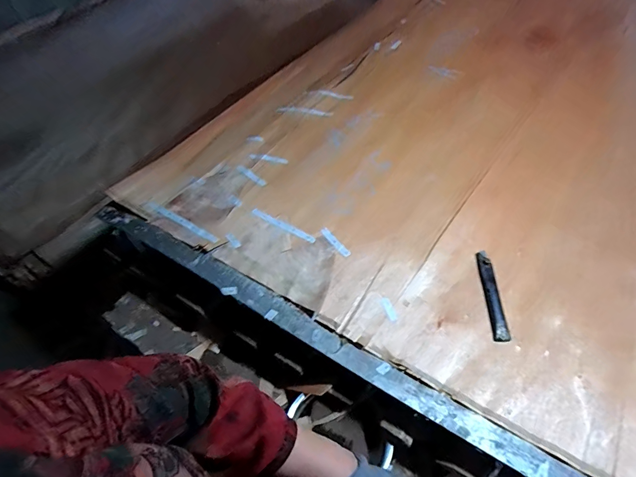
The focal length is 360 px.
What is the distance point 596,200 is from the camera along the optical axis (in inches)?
27.29

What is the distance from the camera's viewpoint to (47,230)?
1.321 meters

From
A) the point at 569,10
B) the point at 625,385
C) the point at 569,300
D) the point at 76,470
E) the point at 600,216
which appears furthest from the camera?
the point at 569,10

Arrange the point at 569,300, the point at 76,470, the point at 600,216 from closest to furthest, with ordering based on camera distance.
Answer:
the point at 76,470 → the point at 569,300 → the point at 600,216

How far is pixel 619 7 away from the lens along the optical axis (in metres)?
1.186

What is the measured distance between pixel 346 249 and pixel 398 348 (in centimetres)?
19.8

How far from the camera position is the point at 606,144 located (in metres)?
0.779

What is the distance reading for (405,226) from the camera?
27.23 inches

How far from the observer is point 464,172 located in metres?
0.771

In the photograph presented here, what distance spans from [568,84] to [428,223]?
2.056 feet

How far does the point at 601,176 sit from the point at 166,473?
0.896 metres

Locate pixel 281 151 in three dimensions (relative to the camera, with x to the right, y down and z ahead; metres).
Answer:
(-0.084, -0.201, 0.836)

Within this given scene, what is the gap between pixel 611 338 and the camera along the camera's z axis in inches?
21.32

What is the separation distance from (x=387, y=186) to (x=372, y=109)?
0.932 feet

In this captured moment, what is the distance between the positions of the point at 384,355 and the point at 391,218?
267 mm

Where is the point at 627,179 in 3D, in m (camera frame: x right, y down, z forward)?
(0.645, -0.124, 0.721)

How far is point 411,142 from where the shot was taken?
84.2cm

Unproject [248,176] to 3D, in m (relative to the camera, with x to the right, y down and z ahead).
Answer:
(-0.148, -0.133, 0.775)

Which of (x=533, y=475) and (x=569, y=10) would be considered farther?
(x=569, y=10)

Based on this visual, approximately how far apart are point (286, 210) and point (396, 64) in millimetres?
635

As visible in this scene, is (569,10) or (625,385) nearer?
(625,385)

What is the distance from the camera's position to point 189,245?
670mm
